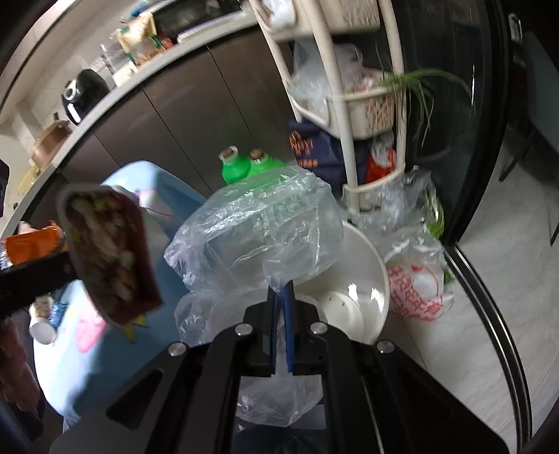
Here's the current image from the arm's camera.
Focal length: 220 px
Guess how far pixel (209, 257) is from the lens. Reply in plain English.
Looks like 12.8 cm.

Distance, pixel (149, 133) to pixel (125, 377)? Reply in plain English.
Around 90.5 cm.

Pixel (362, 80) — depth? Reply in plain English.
Maybe 45.4 cm.

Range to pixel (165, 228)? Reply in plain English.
That's 25.2 cm.

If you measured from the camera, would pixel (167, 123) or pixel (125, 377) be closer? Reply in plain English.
Pixel (125, 377) sits closer.

